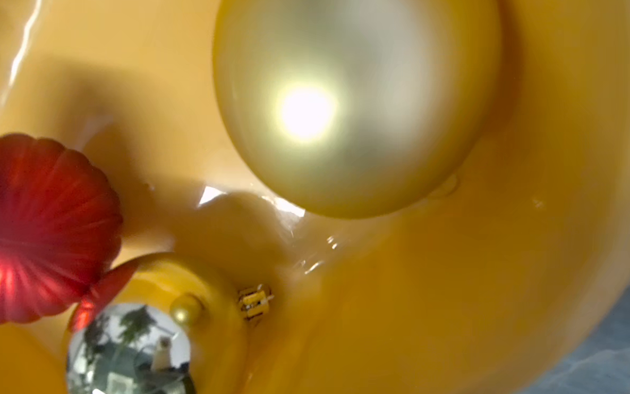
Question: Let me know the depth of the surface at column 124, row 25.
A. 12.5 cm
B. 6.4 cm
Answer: A

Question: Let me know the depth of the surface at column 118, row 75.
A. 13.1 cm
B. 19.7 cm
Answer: A

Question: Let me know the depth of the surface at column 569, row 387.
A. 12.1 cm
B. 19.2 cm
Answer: A

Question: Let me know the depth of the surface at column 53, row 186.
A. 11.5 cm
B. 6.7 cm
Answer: A

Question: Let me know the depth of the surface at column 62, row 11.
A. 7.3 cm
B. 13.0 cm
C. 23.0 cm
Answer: B

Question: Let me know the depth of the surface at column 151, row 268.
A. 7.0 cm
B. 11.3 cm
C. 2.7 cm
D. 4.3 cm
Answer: B

